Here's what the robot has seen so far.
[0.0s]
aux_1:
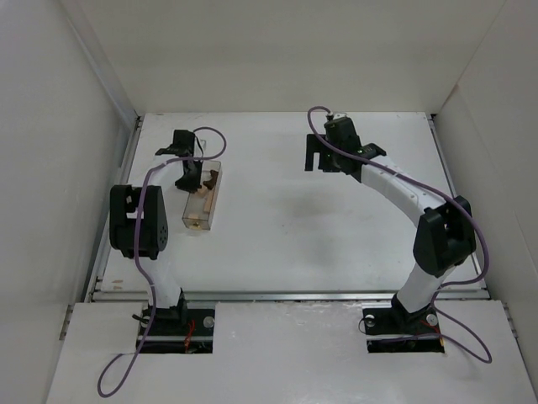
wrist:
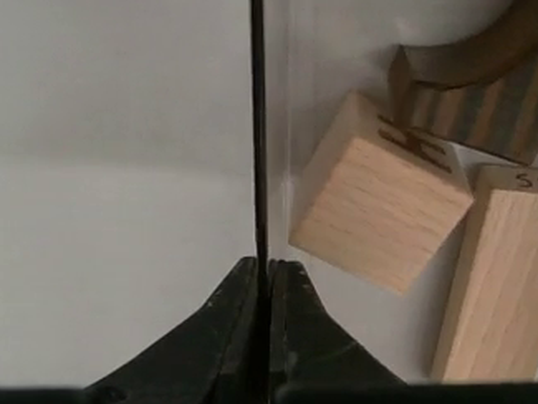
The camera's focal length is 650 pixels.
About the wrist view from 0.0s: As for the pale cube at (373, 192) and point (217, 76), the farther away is point (217, 76).
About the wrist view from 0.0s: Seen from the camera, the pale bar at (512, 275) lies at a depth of 0.159 metres.
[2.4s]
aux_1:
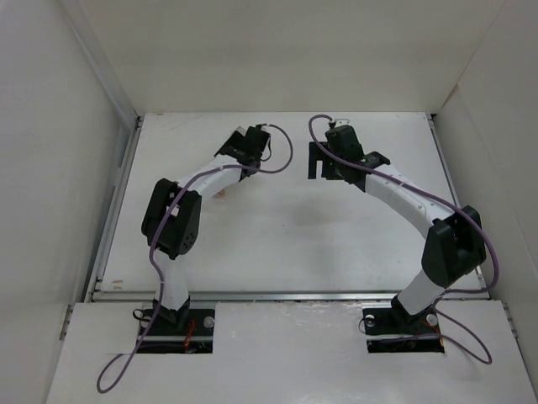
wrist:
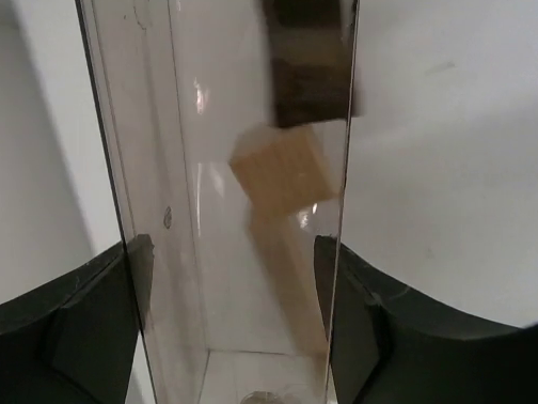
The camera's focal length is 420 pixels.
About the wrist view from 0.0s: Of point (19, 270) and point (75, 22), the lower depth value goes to point (75, 22).
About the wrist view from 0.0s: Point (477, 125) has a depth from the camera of 0.134 metres.
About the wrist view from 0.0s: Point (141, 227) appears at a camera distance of 0.188 metres.
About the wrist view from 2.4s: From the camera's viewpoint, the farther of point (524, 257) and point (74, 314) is point (524, 257).
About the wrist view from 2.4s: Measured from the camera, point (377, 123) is 0.212 metres away.
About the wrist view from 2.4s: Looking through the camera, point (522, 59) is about 0.167 metres away.
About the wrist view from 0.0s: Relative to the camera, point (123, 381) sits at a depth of 0.081 metres.
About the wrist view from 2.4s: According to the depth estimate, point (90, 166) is 0.430 metres from the camera.
